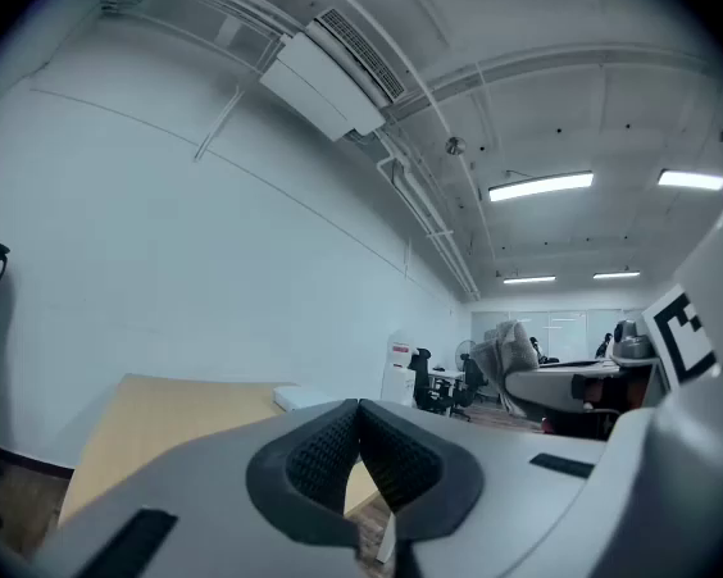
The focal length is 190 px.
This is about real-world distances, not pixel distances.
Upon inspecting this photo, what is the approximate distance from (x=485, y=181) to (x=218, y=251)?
3592 millimetres

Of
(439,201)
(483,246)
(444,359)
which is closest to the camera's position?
(439,201)

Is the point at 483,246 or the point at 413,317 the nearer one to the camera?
the point at 413,317

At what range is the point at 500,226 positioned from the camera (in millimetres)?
3518

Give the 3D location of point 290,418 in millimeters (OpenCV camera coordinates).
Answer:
(-32, 59, 74)

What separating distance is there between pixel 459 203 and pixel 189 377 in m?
4.28

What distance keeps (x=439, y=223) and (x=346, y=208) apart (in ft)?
4.21

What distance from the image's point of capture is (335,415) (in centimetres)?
8.1

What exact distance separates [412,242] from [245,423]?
10.437ft

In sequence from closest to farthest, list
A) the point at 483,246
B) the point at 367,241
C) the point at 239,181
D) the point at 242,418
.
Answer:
the point at 242,418, the point at 239,181, the point at 367,241, the point at 483,246

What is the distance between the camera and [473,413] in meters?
2.90

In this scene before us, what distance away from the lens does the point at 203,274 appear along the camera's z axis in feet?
3.11

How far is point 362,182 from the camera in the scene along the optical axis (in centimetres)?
230.5

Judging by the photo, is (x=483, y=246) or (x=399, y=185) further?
(x=483, y=246)

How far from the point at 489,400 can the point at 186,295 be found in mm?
5770

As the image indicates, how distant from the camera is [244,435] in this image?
57mm

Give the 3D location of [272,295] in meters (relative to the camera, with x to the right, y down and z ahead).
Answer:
(-0.625, 0.040, 1.284)

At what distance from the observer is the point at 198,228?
0.94 metres

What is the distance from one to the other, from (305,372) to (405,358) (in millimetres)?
1246

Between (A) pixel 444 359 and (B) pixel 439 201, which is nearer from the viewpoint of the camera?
(B) pixel 439 201

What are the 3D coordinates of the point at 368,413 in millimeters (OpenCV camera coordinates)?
(4, 64, 89)

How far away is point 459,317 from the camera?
5086mm

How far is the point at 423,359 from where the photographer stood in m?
2.73
